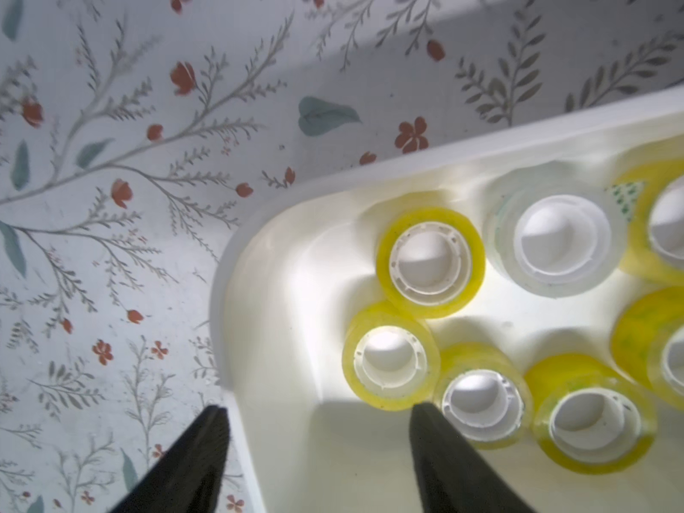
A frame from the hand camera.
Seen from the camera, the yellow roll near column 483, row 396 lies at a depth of 16.5 centimetres.
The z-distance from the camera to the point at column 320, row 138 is 15.0 centimetres.
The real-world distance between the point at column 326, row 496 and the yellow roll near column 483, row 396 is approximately 9.6 centimetres.
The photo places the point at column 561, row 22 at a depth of 13.3 centimetres.
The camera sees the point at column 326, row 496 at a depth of 14.1 centimetres.
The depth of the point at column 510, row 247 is 13.2 centimetres.
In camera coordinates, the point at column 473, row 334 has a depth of 15.9 centimetres.
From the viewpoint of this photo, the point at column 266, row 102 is 14.9 centimetres away.
